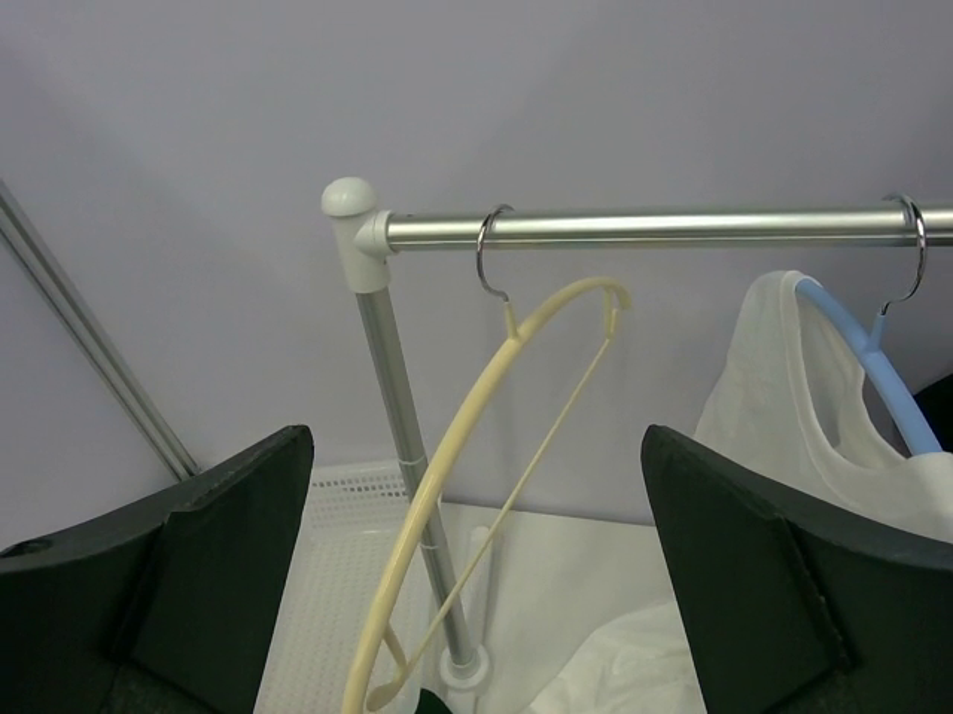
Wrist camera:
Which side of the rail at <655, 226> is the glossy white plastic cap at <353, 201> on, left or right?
left

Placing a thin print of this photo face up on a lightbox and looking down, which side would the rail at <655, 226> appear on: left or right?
right

